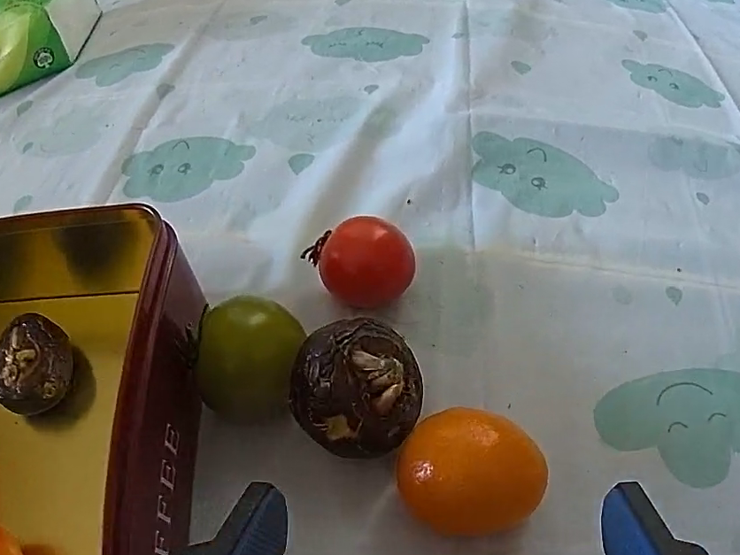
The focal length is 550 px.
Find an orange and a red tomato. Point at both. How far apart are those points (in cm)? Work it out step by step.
Orange: at (473, 472), depth: about 13.7 cm
Red tomato: at (364, 260), depth: about 17.0 cm
Offset in the image plane: about 6.8 cm
Depth offset = 17.0 - 13.7 = 3.3 cm
Straight-line distance = sqrt(offset in the image plane^2 + depth offset^2) = sqrt(6.8^2 + 3.3^2) = 7.6 cm
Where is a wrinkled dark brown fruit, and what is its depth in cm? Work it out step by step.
Pixel: (354, 388)
Edge pixels: (356, 318), (356, 458)
Apparent size = 458 - 318 = 140 px
Physical size: about 3.9 cm
Depth = focal length * physical size / apparent size = 550 * 3.9 / 140 = 15.3 cm
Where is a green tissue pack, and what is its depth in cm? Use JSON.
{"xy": [30, 24], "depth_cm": 22.3}
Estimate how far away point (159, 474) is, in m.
0.126
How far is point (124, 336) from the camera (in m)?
0.173
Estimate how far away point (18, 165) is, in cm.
21.7
